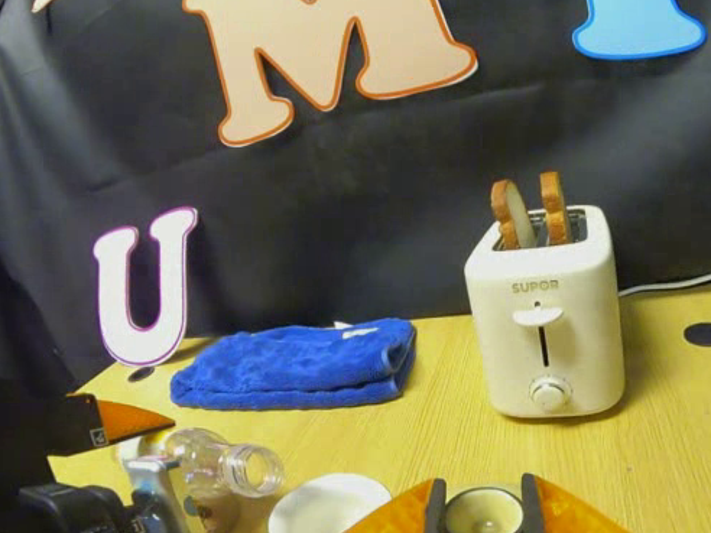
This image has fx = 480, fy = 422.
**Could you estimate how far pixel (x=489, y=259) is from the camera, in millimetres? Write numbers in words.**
Three hundred sixty-five millimetres.

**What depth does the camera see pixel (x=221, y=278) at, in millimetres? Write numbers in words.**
Seven hundred ninety-five millimetres.

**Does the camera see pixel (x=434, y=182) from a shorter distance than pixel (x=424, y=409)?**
No.

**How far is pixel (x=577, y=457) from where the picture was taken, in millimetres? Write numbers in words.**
Three hundred three millimetres.

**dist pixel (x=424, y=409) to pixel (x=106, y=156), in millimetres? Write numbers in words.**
Seven hundred thirty-eight millimetres.

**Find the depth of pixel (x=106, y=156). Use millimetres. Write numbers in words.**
Seven hundred fifty millimetres.

